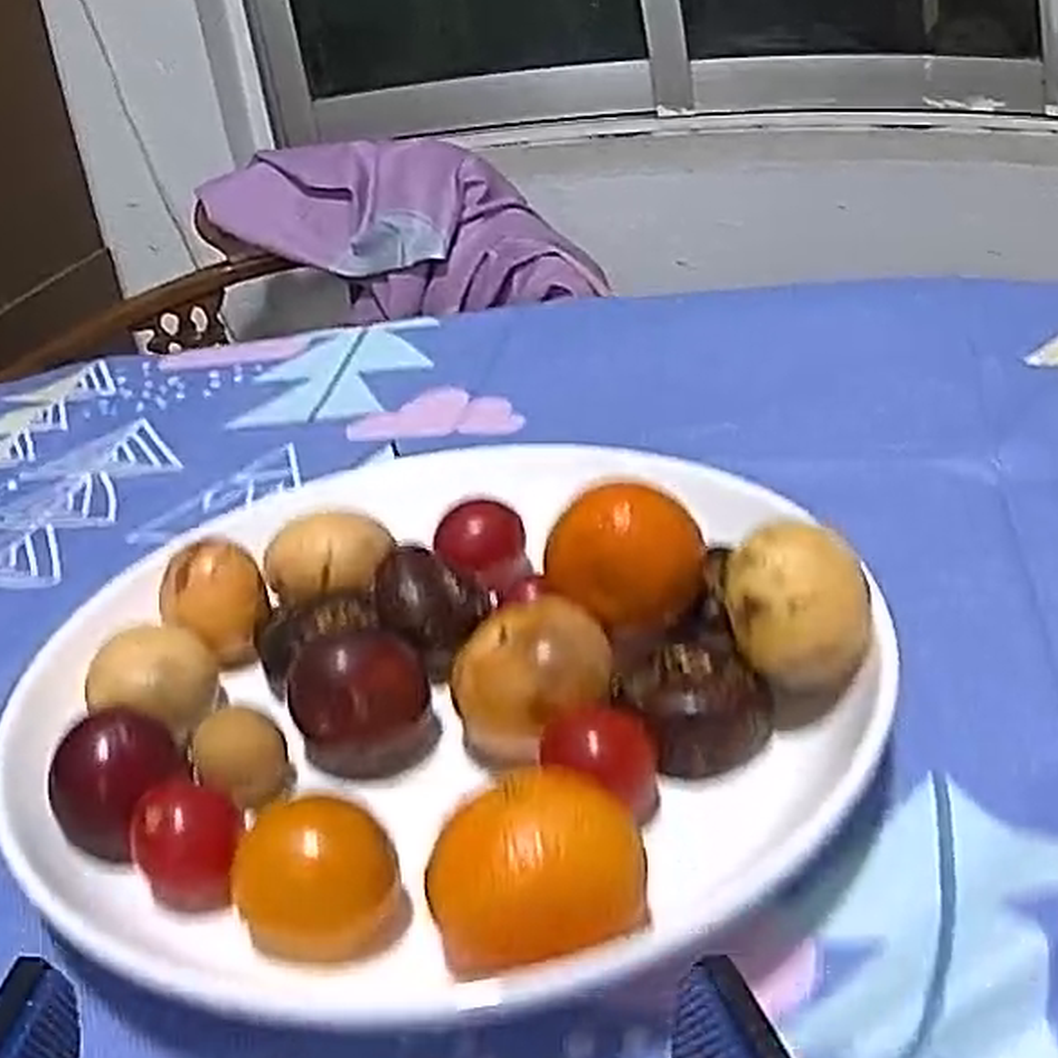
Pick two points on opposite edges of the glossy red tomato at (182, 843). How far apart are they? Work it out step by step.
Physical size ≈ 3.2 cm
Opposite edges: (171, 906), (195, 778)
Size in the image = √((195 − 171)² + (906 − 778)²) = 130 px
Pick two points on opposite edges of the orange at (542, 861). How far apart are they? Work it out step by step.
Physical size ≈ 4.7 cm
Opposite edges: (425, 898), (639, 832)
Size in the image = √((639 − 425)² + (898 − 832)²) = 224 px
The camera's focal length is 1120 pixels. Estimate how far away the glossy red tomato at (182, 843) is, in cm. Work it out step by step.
Distance from the camera = focal length × physical size / size in the image = 1120 × 3.2 / 130 = 27.6 cm
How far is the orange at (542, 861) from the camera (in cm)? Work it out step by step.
Distance from the camera = focal length × physical size / size in the image = 1120 × 4.7 / 224 = 23.5 cm
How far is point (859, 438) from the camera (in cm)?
43.3
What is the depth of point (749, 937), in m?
0.248
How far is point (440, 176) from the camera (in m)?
1.069
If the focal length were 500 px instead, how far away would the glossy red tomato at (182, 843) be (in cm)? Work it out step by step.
Distance from the camera = focal length × physical size / size in the image = 500 × 3.2 / 130 = 12.3 cm
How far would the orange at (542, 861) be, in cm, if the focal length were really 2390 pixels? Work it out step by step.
Distance from the camera = focal length × physical size / size in the image = 2390 × 4.7 / 224 = 50.1 cm
